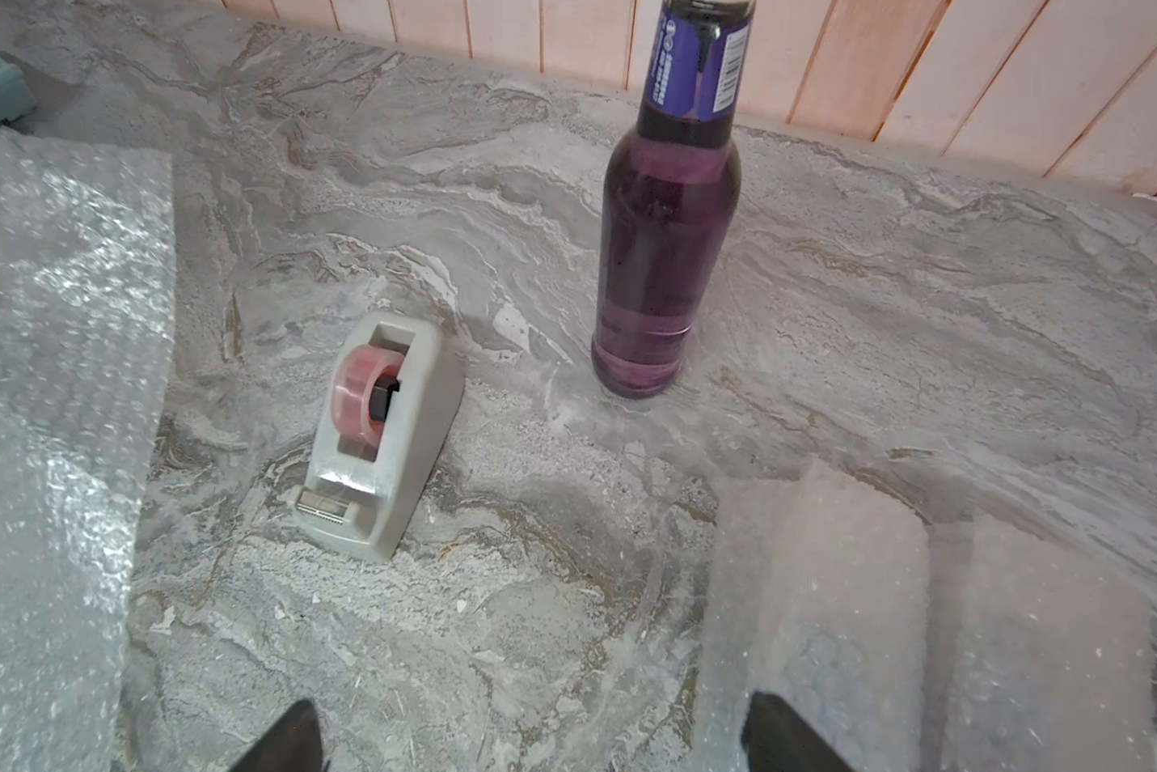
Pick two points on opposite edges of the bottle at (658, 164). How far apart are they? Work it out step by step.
Physical size ≈ 4.8 cm
Endpoints: (610, 158), (739, 174)
Size in pixels = √((739 − 610)² + (174 − 158)²) = 130 px
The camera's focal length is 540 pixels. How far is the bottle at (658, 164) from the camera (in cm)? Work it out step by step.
Distance from the camera = focal length × physical size / size in pixels = 540 × 4.8 / 130 = 19.9 cm
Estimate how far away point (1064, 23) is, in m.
0.321
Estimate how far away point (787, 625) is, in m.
0.212
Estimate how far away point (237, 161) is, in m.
0.434
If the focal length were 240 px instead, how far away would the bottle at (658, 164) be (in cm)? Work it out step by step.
Distance from the camera = focal length × physical size / size in pixels = 240 × 4.8 / 130 = 8.9 cm
